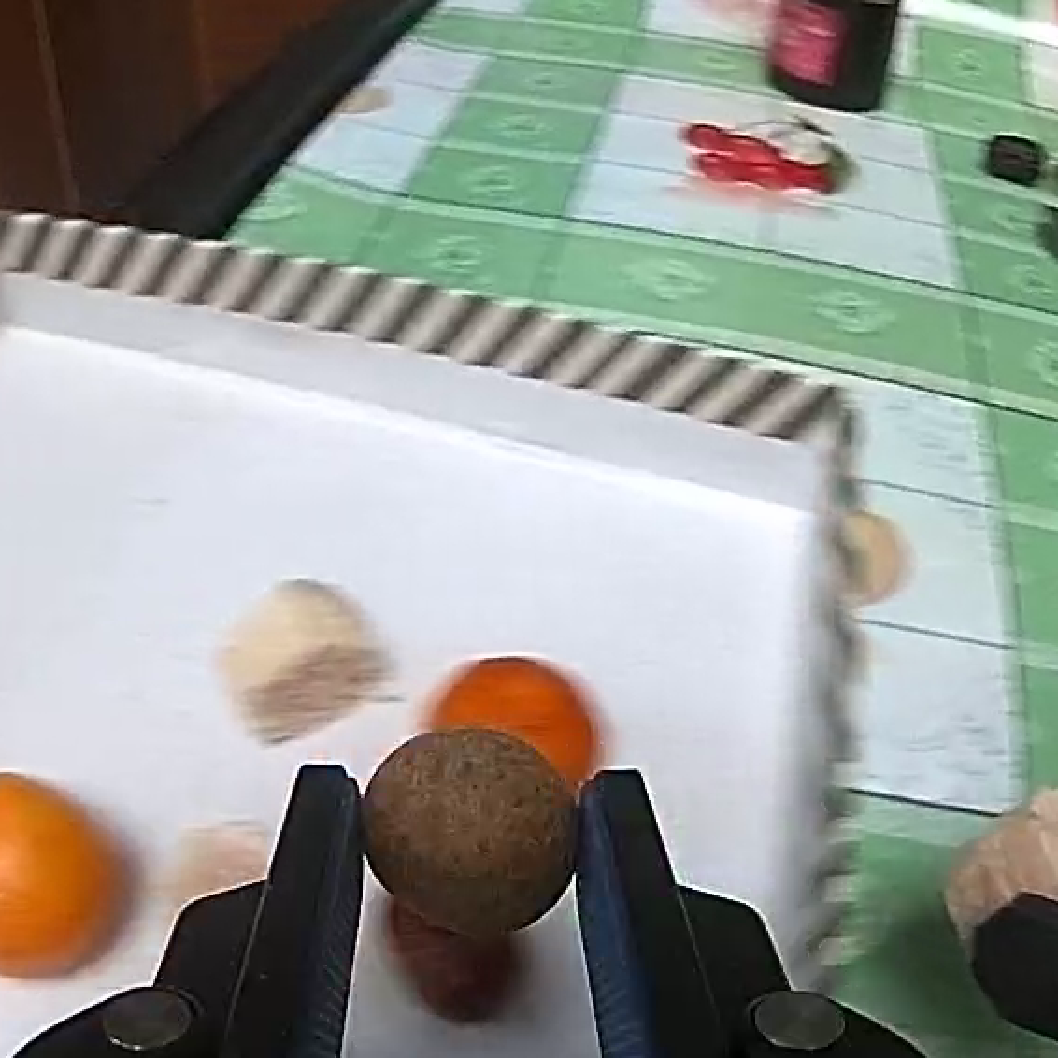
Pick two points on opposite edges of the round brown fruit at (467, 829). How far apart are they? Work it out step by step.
Actual size ~ 2.2 cm
Endpoints: (467, 728), (467, 933)
Apparent size = 933 - 728 = 205 px
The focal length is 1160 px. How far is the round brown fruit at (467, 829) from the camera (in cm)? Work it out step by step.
Distance from the camera = focal length * actual size / apparent size = 1160 * 2.2 / 205 = 12.4 cm
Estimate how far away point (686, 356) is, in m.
0.258
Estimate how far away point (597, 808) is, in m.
0.113
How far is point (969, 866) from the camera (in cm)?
15.0
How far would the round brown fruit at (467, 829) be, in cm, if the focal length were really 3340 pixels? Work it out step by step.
Distance from the camera = focal length * actual size / apparent size = 3340 * 2.2 / 205 = 35.8 cm
